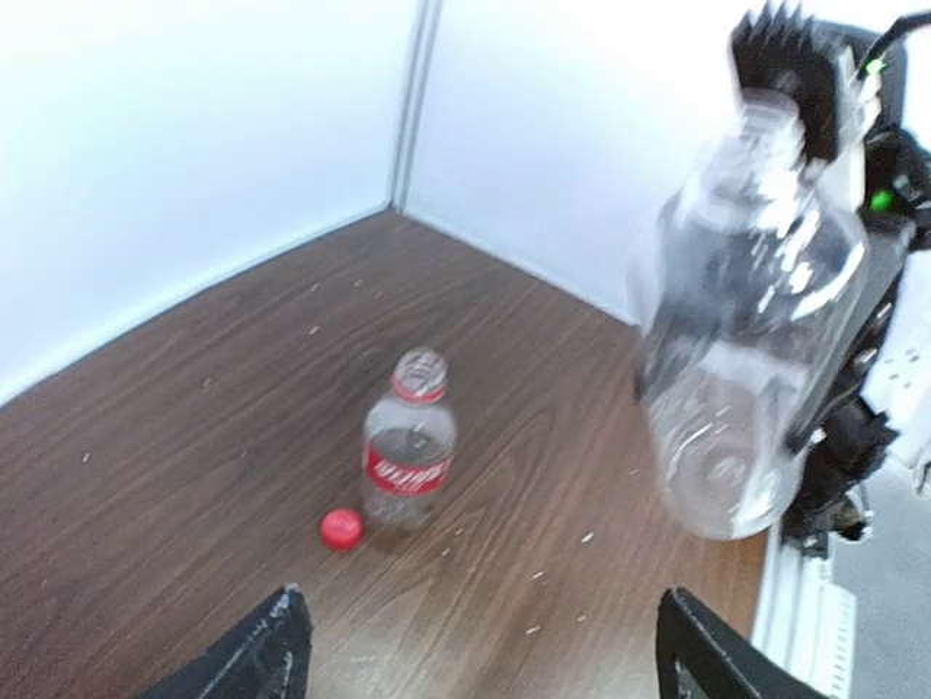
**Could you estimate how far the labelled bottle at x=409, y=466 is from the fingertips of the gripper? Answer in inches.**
8.4 inches

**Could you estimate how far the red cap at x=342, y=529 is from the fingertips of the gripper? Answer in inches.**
11.0 inches

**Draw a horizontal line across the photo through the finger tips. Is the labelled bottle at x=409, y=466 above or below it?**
above

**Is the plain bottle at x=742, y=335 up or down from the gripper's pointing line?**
up

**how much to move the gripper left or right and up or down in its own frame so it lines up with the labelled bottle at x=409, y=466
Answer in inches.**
left: 1.8 inches; down: 3.8 inches

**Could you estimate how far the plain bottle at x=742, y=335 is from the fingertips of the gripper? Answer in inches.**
3.4 inches

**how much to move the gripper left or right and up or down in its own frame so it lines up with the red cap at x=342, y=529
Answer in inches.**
left: 4.1 inches; down: 6.6 inches

